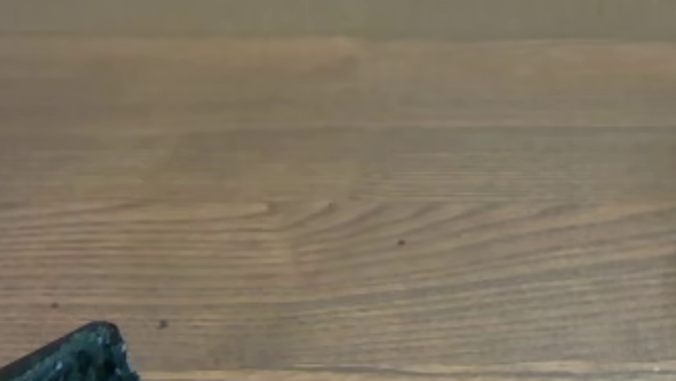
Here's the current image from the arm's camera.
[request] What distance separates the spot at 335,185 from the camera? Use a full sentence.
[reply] Measured from the camera, the spot at 335,185 is 427 millimeters away.
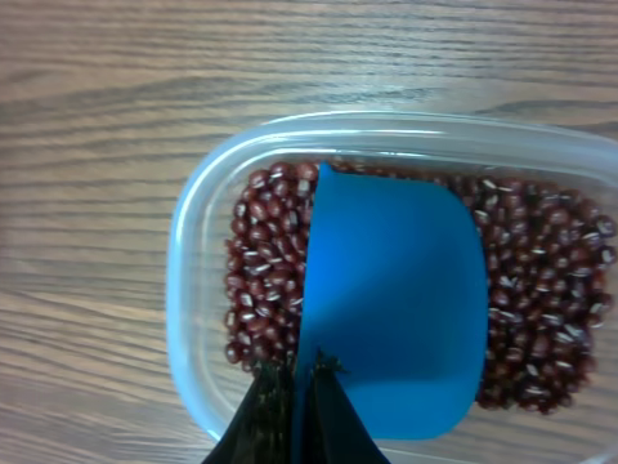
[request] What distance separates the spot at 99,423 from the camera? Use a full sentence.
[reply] Measured from the camera, the spot at 99,423 is 234 millimeters away.
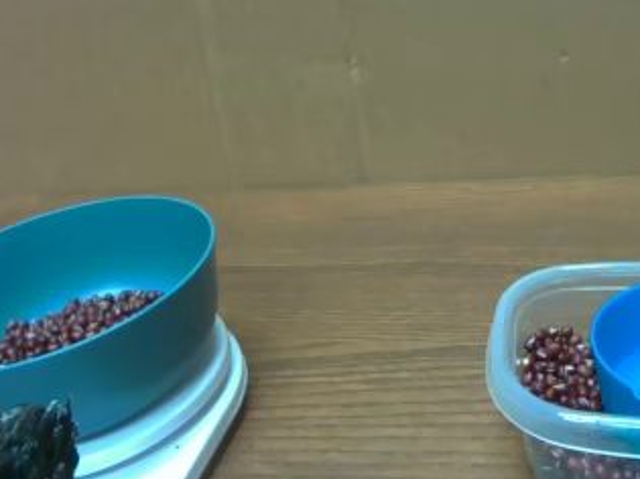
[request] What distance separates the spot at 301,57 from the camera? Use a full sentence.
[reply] Measured from the camera, the spot at 301,57 is 621 millimeters away.
